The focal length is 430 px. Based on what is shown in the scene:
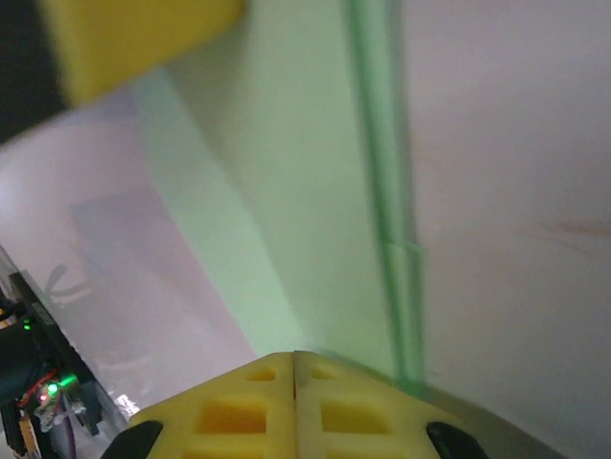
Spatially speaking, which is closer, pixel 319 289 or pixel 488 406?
pixel 488 406

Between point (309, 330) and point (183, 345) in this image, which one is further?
point (183, 345)

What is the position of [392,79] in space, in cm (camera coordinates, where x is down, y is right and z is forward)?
(-2.4, 1.4, 6.8)

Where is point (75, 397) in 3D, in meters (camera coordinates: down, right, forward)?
(0.141, -0.194, 0.354)

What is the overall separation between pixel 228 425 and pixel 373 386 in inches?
1.01

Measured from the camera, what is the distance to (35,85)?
0.063m

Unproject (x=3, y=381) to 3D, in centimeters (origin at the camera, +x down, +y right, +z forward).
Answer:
(12.6, -24.9, 34.5)

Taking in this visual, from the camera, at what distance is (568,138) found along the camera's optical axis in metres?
0.054

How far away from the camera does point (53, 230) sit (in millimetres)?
272

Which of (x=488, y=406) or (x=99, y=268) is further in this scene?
(x=99, y=268)

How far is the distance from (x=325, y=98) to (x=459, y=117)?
0.084 feet

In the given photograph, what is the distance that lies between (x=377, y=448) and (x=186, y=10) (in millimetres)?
76

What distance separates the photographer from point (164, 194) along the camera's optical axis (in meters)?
0.137

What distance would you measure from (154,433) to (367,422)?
3.5cm

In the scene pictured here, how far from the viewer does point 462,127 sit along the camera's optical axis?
62mm

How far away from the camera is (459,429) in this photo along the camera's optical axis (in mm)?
63

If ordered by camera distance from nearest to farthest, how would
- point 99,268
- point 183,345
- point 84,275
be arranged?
point 183,345
point 99,268
point 84,275

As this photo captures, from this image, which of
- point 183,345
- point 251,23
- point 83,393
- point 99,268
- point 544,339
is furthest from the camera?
point 83,393

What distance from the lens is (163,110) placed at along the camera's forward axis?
0.397ft

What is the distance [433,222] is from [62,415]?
435mm

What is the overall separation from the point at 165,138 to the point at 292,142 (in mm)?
55

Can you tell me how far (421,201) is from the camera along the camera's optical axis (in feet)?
0.234

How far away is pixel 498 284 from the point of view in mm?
66
